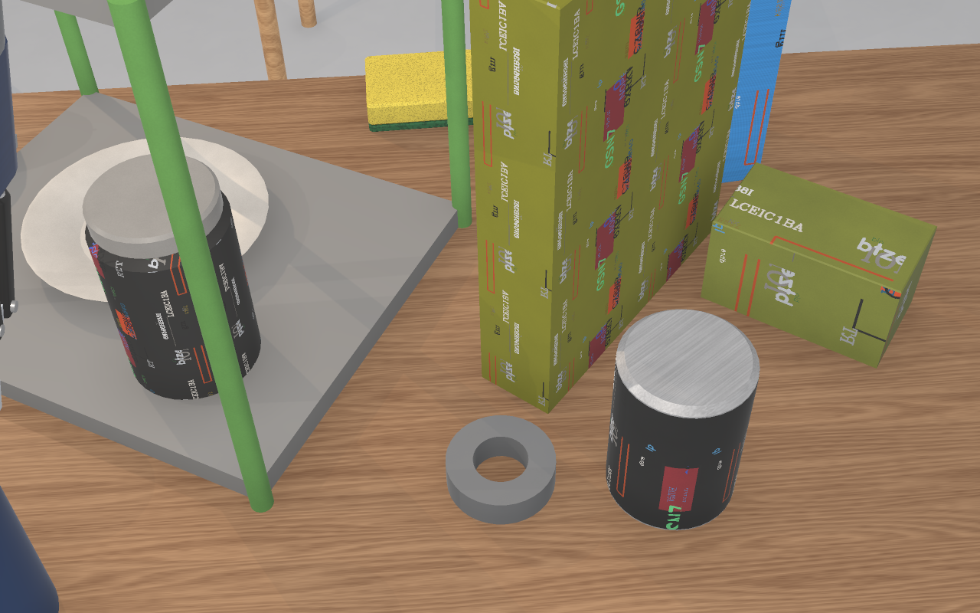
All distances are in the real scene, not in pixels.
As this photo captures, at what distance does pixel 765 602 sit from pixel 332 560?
237 mm

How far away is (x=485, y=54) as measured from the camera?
1.889 feet

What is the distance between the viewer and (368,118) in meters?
0.921

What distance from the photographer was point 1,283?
1.441 ft

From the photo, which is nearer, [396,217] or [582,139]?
[582,139]

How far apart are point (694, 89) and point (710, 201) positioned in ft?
0.428

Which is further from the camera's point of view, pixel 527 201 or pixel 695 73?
pixel 695 73

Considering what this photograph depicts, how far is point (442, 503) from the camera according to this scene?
2.277 feet

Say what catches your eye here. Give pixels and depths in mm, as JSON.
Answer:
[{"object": "box", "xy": [815, 262], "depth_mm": 728}]

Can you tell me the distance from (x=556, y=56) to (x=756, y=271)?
26.9 cm

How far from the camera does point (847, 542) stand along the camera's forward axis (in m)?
0.672

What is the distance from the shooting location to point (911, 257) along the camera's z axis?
727 millimetres

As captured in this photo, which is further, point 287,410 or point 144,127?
point 287,410

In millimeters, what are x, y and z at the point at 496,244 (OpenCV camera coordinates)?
(4, -34, 664)

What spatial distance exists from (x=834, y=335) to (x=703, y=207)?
0.122 metres

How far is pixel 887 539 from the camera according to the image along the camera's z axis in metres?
0.673

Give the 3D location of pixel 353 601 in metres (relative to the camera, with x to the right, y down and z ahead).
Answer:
(-0.074, 0.159, 0.652)

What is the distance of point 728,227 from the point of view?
74.9cm
